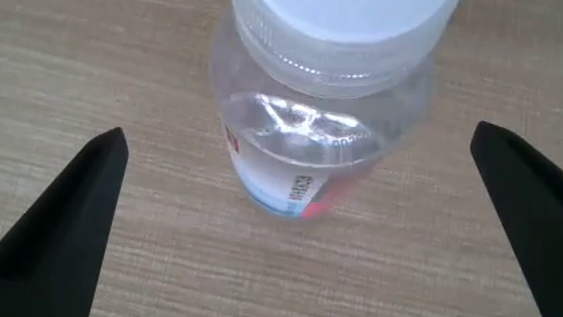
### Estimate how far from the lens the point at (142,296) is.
245 mm

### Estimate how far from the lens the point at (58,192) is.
90 mm

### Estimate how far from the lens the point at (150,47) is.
282 mm

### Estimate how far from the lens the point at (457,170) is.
273 mm

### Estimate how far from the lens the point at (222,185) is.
262 mm

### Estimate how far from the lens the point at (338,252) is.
257 mm

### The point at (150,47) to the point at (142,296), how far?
154 mm

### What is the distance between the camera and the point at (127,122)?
269 mm

